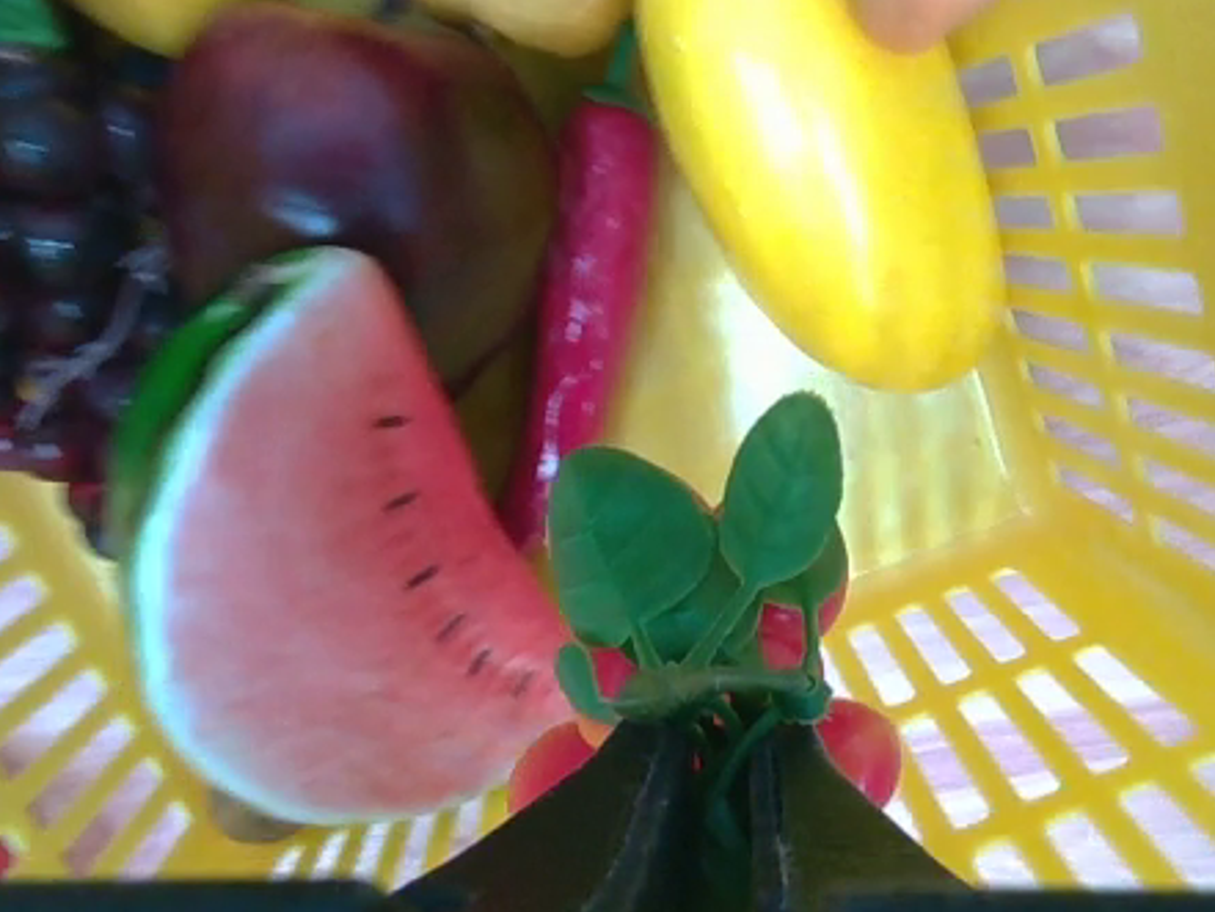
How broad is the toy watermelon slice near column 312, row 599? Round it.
7 centimeters
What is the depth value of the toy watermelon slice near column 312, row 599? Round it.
21 centimeters
